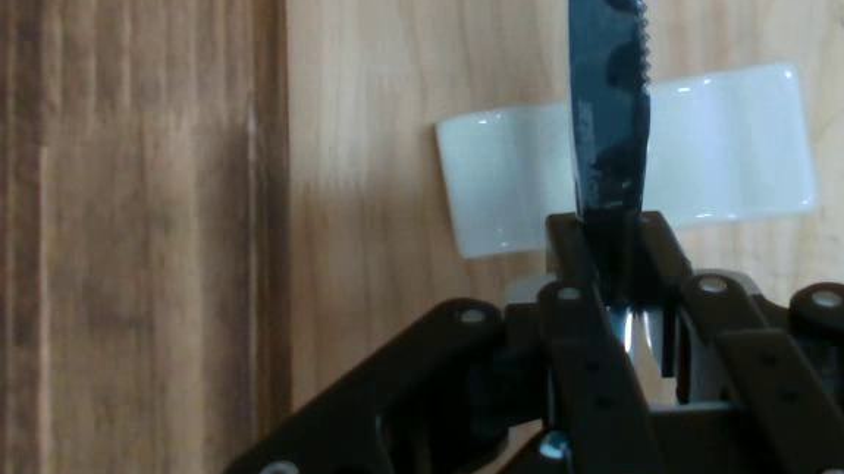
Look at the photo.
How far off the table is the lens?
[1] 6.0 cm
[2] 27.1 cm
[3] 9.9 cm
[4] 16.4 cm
[2] 27.1 cm
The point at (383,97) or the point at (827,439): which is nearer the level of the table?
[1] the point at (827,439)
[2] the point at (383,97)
[2] the point at (383,97)
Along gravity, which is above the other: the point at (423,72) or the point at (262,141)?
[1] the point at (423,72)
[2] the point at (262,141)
[2] the point at (262,141)
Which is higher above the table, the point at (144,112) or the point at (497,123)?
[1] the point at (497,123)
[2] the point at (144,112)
[2] the point at (144,112)
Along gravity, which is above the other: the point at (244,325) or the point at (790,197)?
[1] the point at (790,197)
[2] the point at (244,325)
[2] the point at (244,325)
